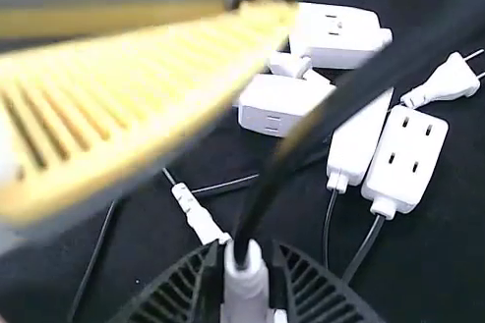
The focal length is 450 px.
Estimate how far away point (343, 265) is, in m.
0.221
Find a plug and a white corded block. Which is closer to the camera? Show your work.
Plug: pixel (453, 80), depth ≈ 24.3 cm
White corded block: pixel (273, 103), depth ≈ 22.0 cm
Compare the depths: 22.0 < 24.3
Closer: white corded block
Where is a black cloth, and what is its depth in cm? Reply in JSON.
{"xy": [479, 277], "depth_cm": 21.9}
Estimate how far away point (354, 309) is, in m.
0.099
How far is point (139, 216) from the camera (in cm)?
23.0
